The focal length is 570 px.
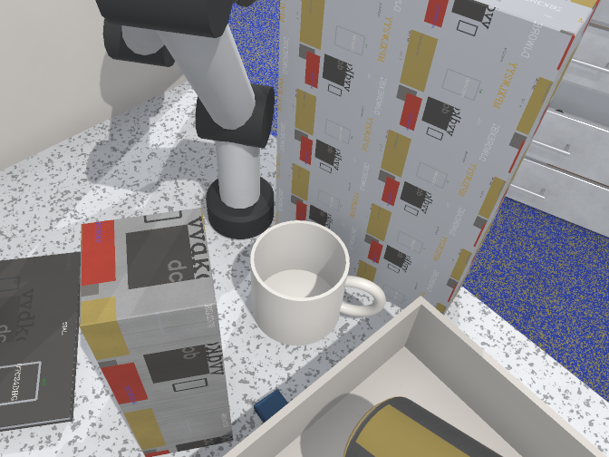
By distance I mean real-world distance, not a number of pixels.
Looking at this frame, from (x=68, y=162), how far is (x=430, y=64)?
0.453m

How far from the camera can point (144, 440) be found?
417mm

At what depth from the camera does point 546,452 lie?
43.6cm

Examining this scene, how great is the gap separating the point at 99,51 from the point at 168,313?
17.47 inches

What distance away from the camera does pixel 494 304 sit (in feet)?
4.668

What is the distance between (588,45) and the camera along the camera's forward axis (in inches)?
53.68

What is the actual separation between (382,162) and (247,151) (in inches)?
5.37

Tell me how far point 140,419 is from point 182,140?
376mm

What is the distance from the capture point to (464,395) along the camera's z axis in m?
0.484

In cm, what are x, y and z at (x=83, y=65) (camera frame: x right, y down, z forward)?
(-24.6, -18.1, 62.6)

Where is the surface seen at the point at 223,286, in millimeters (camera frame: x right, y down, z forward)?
(-79, 57, 551)

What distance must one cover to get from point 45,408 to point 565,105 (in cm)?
156.0

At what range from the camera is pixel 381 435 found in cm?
35.7

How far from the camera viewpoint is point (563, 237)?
5.151 ft

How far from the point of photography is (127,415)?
0.378m

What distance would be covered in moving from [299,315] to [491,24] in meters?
0.263

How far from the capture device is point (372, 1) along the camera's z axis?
352 mm

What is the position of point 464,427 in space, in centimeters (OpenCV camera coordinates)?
(13.1, 16.3, 47.6)
